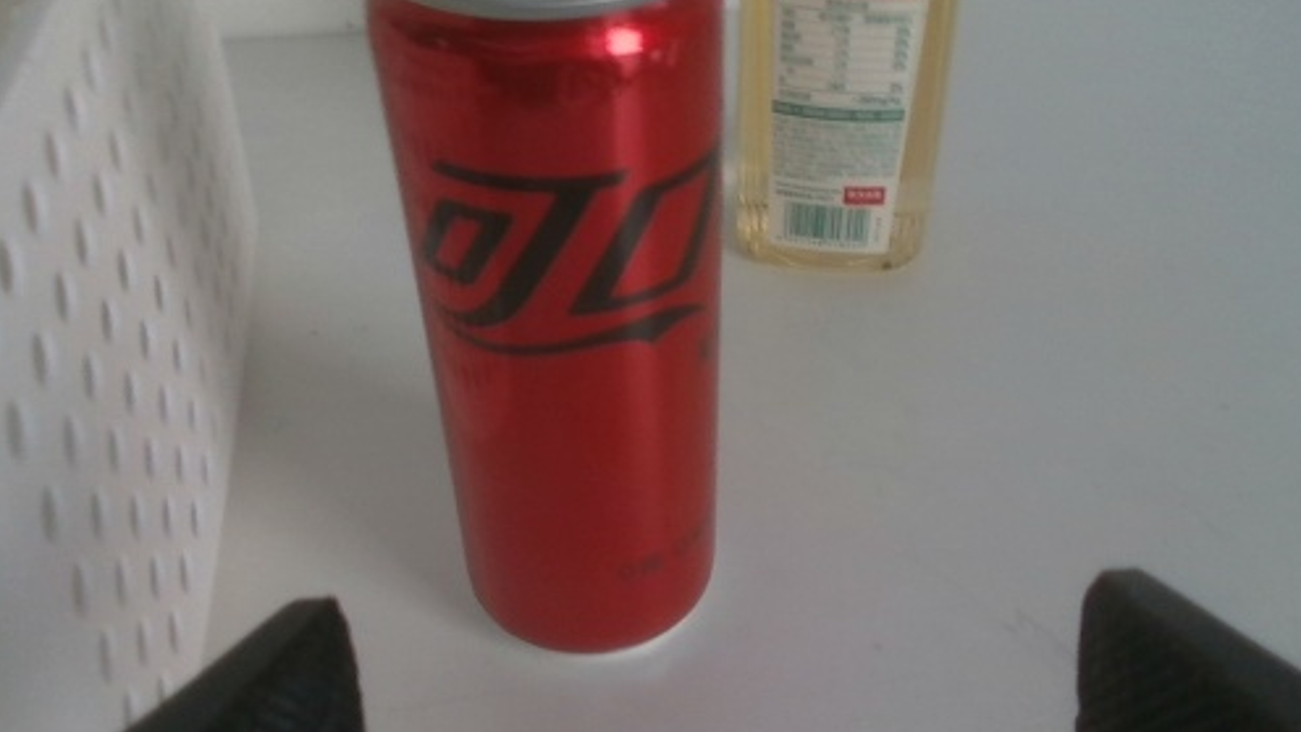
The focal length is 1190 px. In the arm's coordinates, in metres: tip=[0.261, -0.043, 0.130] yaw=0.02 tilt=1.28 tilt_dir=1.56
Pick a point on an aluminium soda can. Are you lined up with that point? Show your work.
Aluminium soda can: at (575, 292)
Where the gripper would land if lowered straight down: below the image
Error right in the image: about -0.019 m
Error up in the image: about 0.082 m
Image right, in the arm's axes = (cos(yaw), sin(yaw)) = (cos(0.02), sin(0.02)) = (1.000, 0.020)
Image up, in the arm's axes = (-sin(yaw), cos(yaw)) = (-0.020, 1.000)
Move = error right * image right + error up * image up = -0.019 * (1.000, 0.020) + 0.082 * (-0.020, 1.000) = (-0.021, 0.082) m
Target = tip + move = (0.261, -0.043) + (-0.021, 0.082) = (0.240, 0.039) m
Length of the move = sqrt((-0.021)^2 + 0.082^2) = 0.085 m
Lined up (within 0.02 m)? 0.085 >= 0.02, so no
